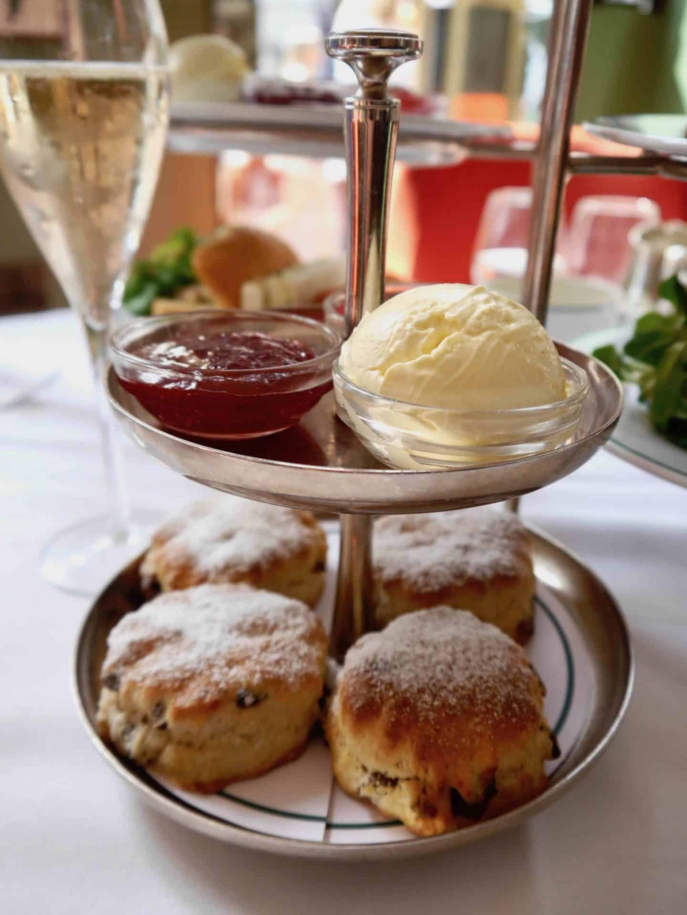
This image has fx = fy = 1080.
Compute the depth of the glass bowl of jam at (225, 370) in camera coordinates.
about 289 mm
In this image, which is closer: the scone at (213, 684) or the top tier plate at (355, 471)?
the top tier plate
How far would I have to move to get from the glass bowl of jam at (225, 370) to the bread roll at (239, 261) in a straight line?
about 400 mm
